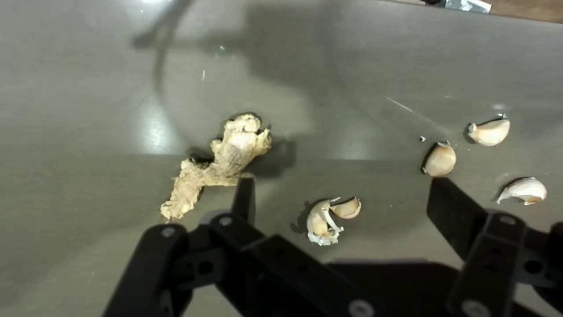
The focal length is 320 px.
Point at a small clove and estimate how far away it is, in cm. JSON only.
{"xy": [347, 208], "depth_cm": 26.8}
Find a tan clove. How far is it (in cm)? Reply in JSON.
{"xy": [441, 159], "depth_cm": 26.5}
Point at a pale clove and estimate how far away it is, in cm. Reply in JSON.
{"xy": [489, 132], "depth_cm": 26.7}
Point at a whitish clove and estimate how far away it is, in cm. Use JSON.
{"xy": [524, 190], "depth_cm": 29.1}
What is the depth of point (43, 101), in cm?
21.6
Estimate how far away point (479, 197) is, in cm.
29.8
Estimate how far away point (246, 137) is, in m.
0.230
